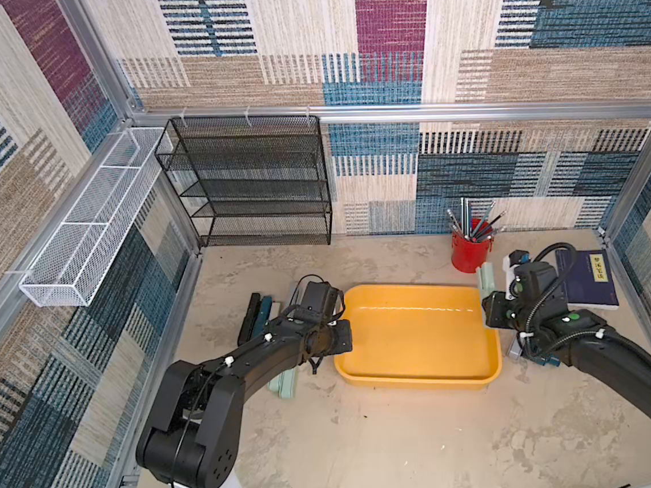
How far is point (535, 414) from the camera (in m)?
0.909
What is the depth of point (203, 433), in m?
0.470
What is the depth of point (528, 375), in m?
0.963
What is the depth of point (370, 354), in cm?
98.3
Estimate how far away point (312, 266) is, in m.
1.169
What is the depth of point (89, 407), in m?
0.826
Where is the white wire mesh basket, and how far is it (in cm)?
(71, 262), 72.2 cm
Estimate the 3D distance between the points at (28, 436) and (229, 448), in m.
0.440
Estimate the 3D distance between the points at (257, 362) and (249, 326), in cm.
47.9
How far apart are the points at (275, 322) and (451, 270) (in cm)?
59.5
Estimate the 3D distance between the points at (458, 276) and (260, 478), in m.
0.662
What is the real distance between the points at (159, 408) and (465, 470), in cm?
58.4
